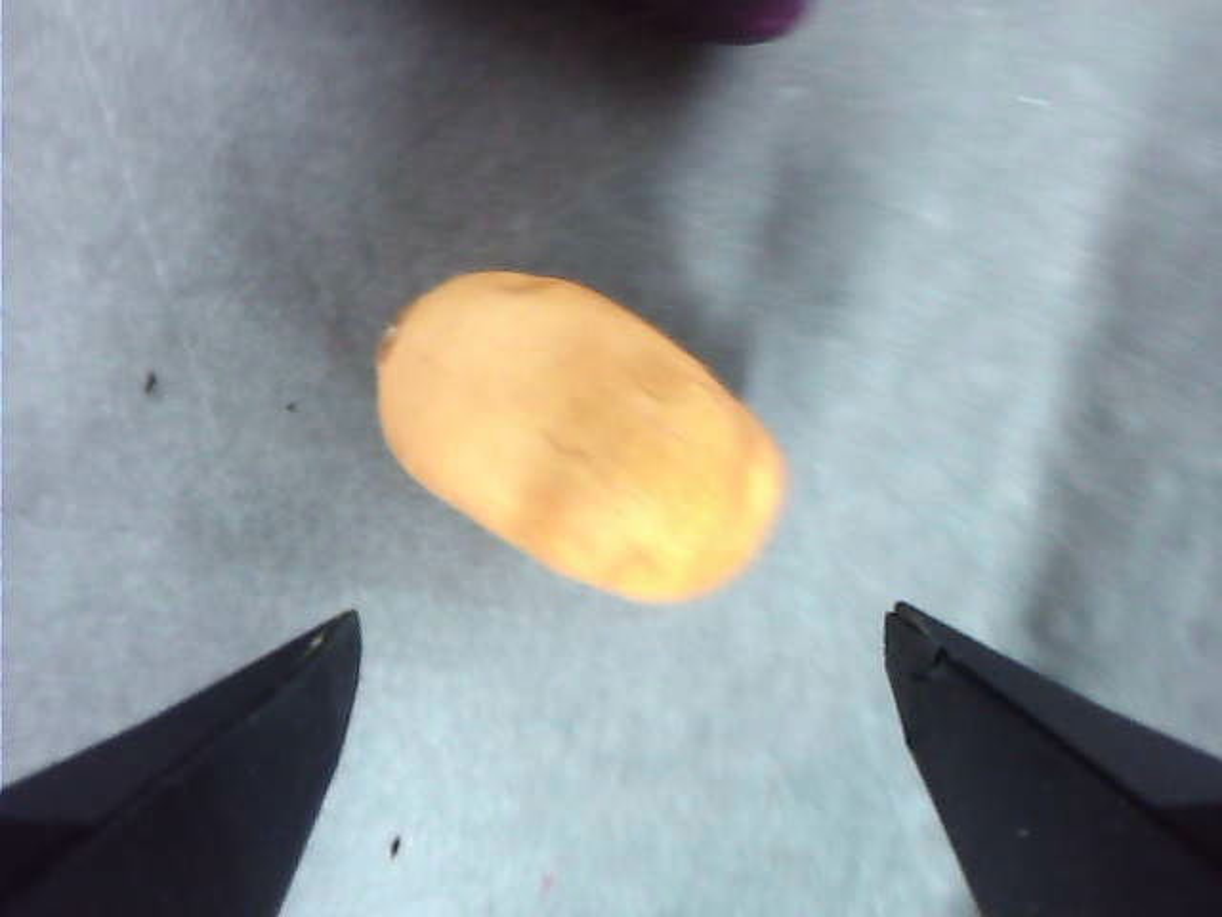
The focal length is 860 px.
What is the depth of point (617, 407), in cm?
17.0
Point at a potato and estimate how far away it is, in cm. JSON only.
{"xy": [577, 432], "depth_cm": 16.8}
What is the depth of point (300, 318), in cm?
20.2
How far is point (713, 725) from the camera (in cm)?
24.6
